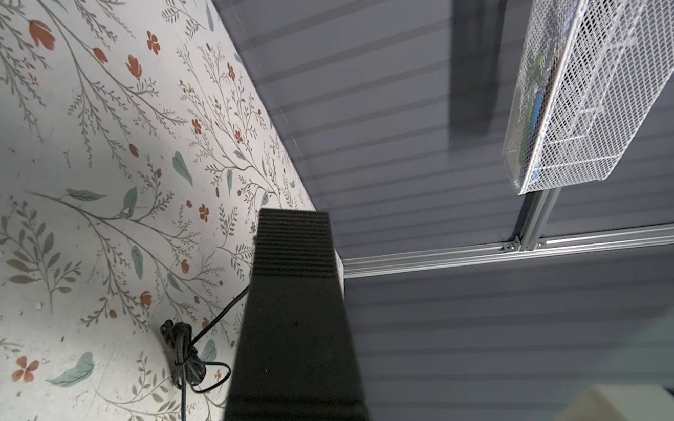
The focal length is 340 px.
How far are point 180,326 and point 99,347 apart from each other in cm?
6.4

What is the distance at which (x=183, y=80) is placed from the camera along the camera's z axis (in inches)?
12.95

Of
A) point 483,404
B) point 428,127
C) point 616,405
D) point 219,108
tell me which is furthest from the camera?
point 483,404

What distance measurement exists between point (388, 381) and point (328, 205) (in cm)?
42.7

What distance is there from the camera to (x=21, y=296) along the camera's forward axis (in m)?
0.152

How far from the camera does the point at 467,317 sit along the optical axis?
87.8 centimetres

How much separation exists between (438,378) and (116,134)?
2.690ft

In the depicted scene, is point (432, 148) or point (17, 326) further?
point (432, 148)

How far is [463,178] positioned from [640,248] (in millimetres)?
479

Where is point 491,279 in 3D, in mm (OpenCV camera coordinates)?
(381, 168, 916)

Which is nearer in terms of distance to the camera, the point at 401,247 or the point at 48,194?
the point at 48,194

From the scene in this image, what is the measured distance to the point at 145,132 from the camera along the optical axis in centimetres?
26.2

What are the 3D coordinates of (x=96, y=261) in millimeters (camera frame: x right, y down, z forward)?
(-153, 30, 199)

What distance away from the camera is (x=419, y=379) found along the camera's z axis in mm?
823

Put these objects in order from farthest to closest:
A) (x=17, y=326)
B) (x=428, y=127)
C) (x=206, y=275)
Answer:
(x=428, y=127), (x=206, y=275), (x=17, y=326)

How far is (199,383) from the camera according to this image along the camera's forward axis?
26.2 centimetres

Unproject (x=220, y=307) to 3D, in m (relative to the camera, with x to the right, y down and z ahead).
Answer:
(-0.118, 0.092, 0.328)

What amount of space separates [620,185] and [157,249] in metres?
0.856

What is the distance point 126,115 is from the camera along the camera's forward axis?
246mm

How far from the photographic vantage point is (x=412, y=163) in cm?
70.1

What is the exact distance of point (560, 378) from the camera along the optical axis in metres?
0.770

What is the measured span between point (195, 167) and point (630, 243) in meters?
0.975

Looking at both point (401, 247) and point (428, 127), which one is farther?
point (401, 247)
